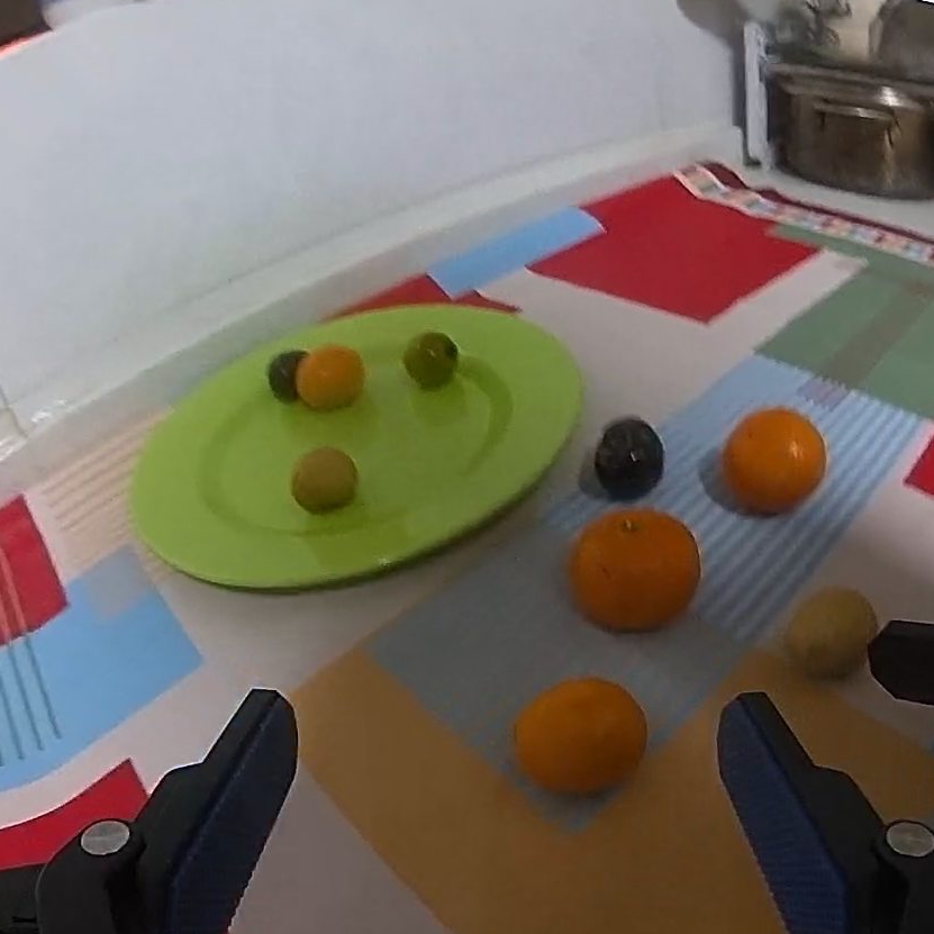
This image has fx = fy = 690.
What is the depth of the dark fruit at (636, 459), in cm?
26.8
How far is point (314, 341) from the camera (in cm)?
38.2
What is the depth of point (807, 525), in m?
0.25
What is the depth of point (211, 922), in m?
0.07
